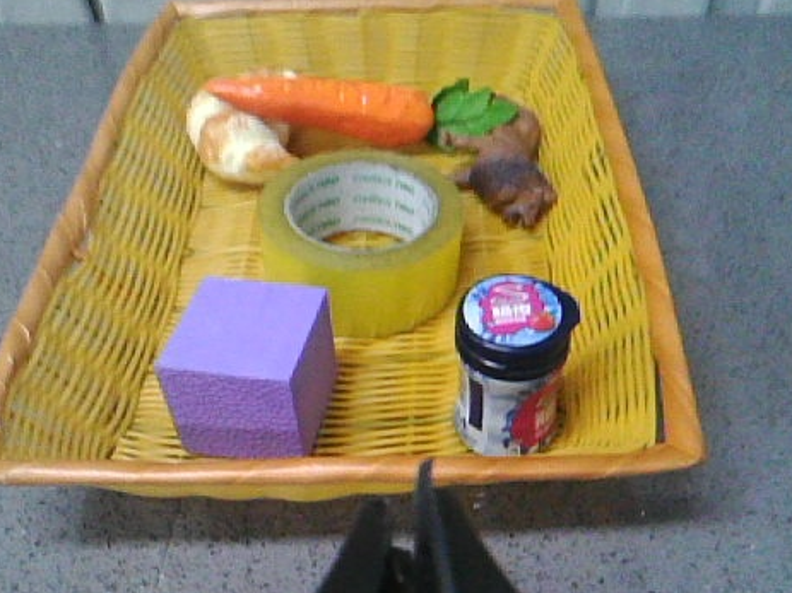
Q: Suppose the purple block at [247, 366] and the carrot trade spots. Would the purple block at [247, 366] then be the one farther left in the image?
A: no
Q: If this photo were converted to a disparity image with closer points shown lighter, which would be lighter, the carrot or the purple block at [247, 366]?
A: the purple block
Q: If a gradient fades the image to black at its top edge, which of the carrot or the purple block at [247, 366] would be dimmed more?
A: the carrot
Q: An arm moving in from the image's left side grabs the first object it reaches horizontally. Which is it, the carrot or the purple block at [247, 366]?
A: the purple block
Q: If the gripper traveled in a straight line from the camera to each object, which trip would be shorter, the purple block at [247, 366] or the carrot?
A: the purple block
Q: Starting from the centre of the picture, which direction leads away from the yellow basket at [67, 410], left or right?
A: right
